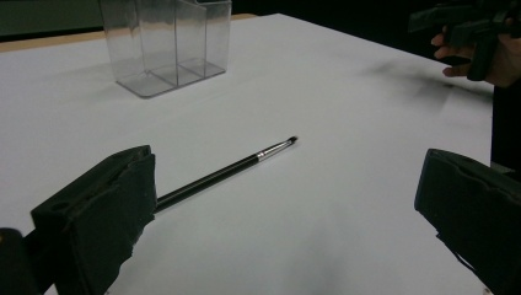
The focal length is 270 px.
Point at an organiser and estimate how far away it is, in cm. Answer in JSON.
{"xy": [167, 35], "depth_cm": 26.0}
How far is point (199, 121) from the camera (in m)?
0.258
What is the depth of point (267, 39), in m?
0.501
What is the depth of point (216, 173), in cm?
19.9
